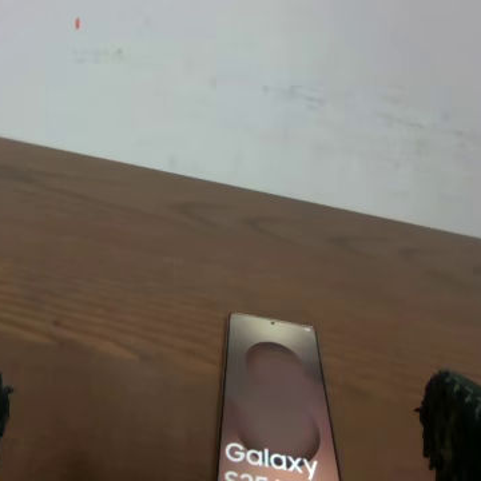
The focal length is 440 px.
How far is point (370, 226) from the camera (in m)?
0.600
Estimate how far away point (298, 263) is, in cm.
47.5
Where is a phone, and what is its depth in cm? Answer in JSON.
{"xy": [277, 440], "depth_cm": 27.1}
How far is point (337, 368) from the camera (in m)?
0.351
